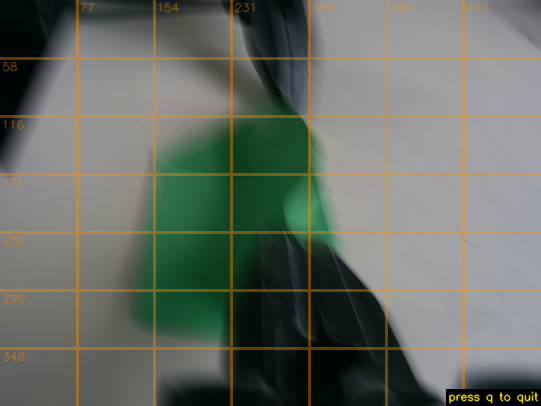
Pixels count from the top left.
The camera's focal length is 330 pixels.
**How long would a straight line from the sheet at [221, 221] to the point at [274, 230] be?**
0.047 meters

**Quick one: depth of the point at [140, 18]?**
0.217 meters

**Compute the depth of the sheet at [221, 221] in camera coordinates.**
0.135 meters

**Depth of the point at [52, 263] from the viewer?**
0.113 meters

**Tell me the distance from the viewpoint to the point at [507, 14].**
0.339 meters

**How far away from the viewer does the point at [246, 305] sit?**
0.065 meters

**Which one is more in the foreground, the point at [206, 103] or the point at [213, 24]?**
The point at [206, 103]

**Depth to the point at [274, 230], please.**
0.093 meters

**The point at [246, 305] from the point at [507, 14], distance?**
0.429 meters

